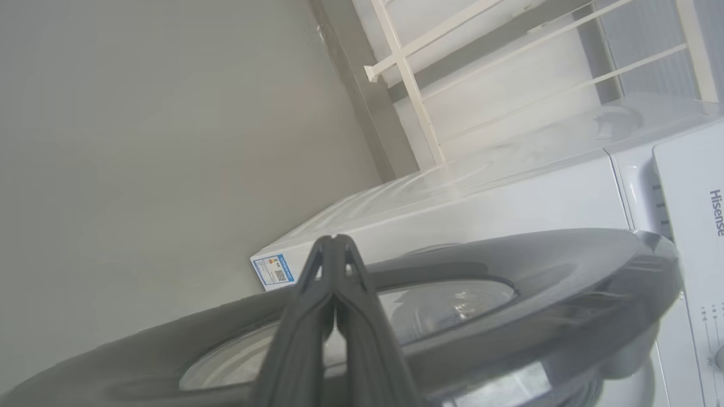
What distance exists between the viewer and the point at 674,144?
288 millimetres

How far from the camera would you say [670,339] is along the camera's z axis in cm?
36.7

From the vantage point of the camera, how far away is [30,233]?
40.8 centimetres

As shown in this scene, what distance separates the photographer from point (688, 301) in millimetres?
340

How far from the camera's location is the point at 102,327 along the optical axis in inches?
17.87

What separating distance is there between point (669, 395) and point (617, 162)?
328mm

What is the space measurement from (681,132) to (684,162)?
28mm

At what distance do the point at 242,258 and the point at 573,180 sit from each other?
23.69 inches

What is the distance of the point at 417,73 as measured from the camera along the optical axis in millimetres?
979

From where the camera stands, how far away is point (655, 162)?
0.30m

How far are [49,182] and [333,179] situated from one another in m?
0.65

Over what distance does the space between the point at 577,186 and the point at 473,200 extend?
0.362 feet

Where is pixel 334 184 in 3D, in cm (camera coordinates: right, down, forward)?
(-8.2, -5.8, 94.9)

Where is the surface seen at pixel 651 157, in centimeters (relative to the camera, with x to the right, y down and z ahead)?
(27.7, -4.4, 30.0)

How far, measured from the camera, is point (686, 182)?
29.6 centimetres

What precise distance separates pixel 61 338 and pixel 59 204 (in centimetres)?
19.9

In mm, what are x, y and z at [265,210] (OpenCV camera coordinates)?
(-231, 18, 739)

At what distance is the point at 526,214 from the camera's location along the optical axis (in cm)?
37.6
